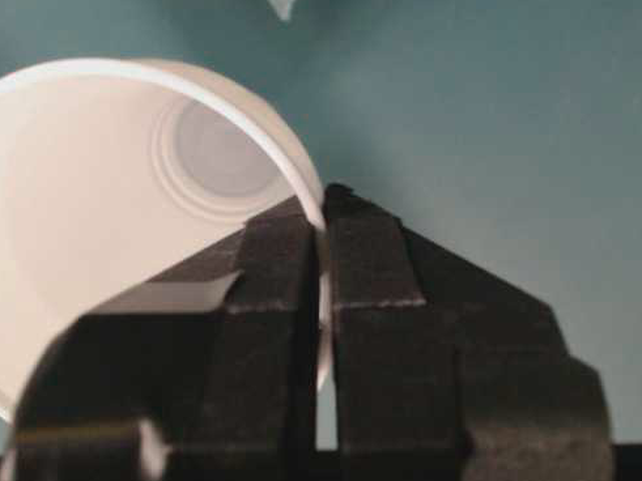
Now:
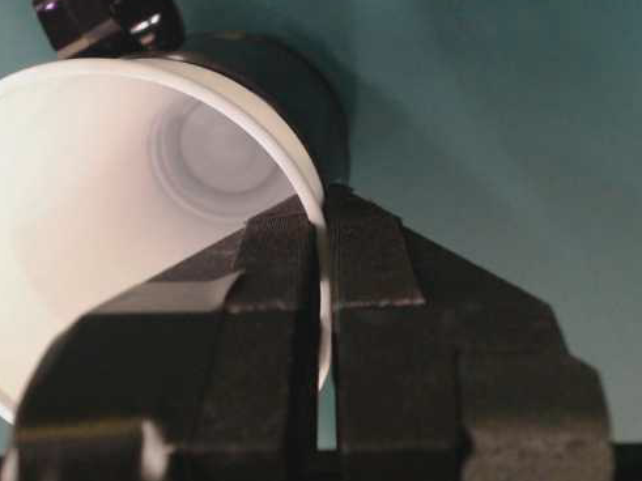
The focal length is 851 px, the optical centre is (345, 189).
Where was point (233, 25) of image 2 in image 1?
out of view
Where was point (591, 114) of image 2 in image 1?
out of view
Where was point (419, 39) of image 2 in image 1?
out of view
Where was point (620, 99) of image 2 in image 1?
out of view
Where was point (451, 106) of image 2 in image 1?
out of view
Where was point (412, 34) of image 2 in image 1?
out of view
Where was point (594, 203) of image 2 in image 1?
out of view
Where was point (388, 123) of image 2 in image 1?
out of view
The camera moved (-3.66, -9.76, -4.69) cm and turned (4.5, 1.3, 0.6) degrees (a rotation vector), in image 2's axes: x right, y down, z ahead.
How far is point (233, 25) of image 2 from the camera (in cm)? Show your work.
In image 1: out of view, so can't triangulate
Estimated depth ≈ 26.3 cm
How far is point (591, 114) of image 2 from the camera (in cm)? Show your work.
In image 1: out of view, so can't triangulate
Estimated depth ≈ 25.4 cm
